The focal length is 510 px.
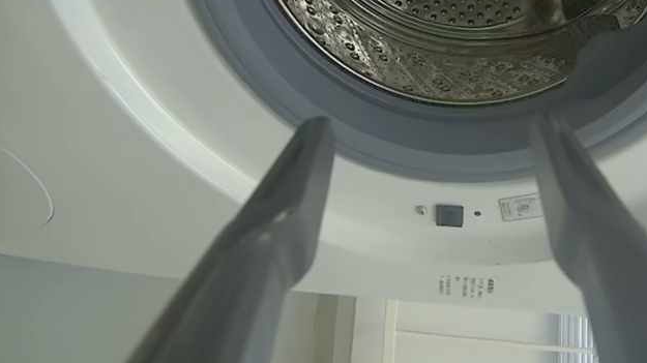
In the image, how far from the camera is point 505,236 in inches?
15.72

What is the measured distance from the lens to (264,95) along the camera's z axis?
37.0 cm

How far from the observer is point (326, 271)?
459 mm

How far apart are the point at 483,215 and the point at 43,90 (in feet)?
1.098

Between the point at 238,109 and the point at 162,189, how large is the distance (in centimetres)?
10.0

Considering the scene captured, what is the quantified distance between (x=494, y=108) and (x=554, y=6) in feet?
1.153

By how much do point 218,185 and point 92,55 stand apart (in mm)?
126

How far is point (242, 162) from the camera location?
422 millimetres

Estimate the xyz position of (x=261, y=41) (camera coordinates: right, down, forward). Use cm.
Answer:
(-4.3, -9.6, 35.4)

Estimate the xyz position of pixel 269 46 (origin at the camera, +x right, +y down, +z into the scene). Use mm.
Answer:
(-38, -96, 364)

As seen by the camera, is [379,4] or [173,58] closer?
[173,58]

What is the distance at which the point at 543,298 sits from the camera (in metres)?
0.413

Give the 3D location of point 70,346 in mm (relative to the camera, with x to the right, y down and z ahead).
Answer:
(-309, 203, 746)

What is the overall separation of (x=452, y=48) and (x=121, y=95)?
0.465m

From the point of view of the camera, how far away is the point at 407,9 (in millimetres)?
687

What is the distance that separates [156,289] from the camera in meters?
0.893

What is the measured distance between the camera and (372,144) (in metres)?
0.377

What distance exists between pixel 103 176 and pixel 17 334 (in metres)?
0.322

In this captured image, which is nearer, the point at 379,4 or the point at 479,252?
the point at 479,252

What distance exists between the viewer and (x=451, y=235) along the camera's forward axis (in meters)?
0.414
